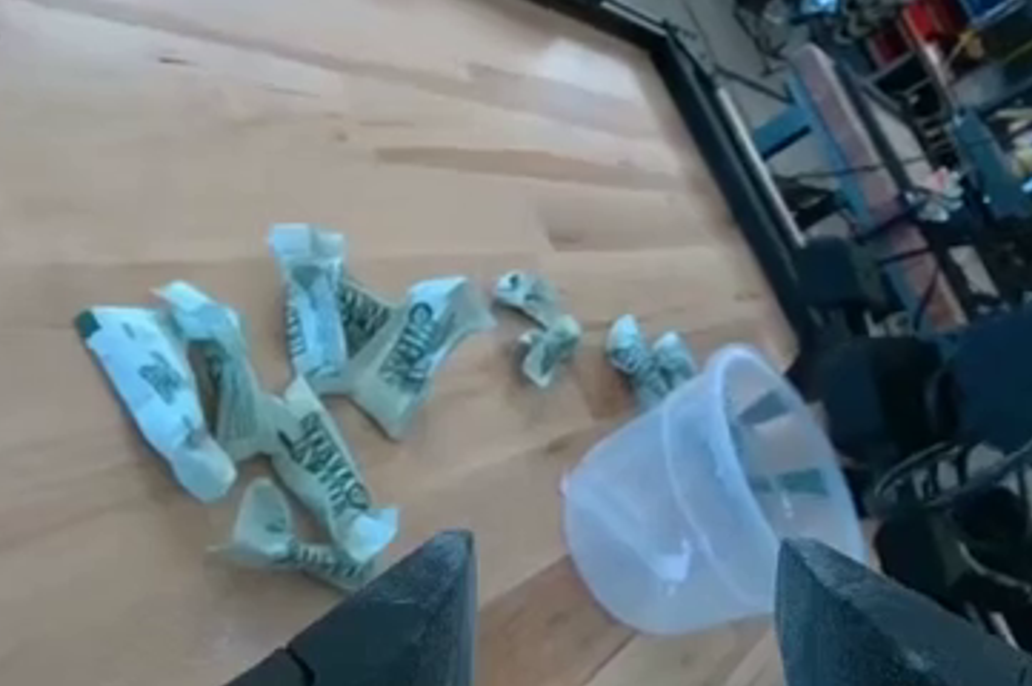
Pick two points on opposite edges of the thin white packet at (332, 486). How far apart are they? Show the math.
Actual span ≈ 5.1 cm
Endpoints: (278, 407), (378, 553)
Apparent span = √((378 − 278)² + (553 − 407)²) = 177 px
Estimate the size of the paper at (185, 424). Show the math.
Actual span ≈ 5.7 cm
Endpoints: (112, 308), (227, 489)
Apparent span = √((227 − 112)² + (489 − 308)²) = 214 px
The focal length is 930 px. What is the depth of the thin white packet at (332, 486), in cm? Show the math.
Distance = focal length × actual span / apparent span = 930 × 5.1 / 177 = 26.8 cm
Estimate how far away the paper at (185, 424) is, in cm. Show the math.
Distance = focal length × actual span / apparent span = 930 × 5.7 / 214 = 24.8 cm
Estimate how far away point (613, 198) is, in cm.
56.8
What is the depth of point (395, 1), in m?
0.46
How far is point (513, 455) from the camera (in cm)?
36.8
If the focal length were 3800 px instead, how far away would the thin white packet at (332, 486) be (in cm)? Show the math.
Distance = focal length × actual span / apparent span = 3800 × 5.1 / 177 = 109.5 cm
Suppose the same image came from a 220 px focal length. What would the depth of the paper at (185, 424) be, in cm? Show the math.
Distance = focal length × actual span / apparent span = 220 × 5.7 / 214 = 5.9 cm
